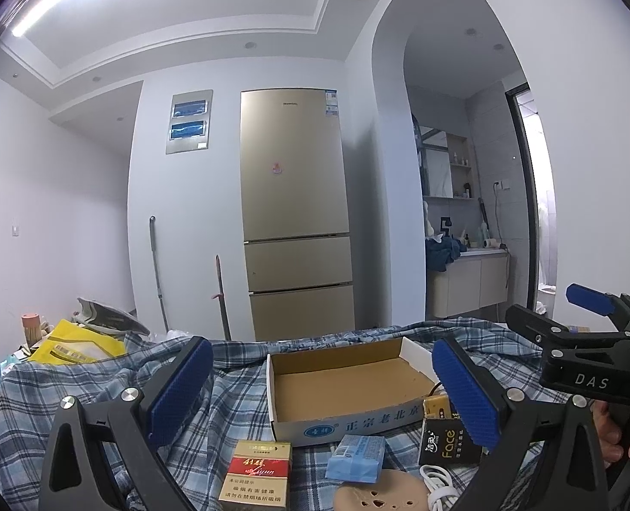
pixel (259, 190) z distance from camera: 48.5 in.
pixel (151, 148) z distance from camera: 61.3 in.
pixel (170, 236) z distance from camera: 64.1 in.
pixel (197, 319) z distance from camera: 65.9 in.
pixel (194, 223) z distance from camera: 65.2 in.
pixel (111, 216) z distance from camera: 99.8 in.
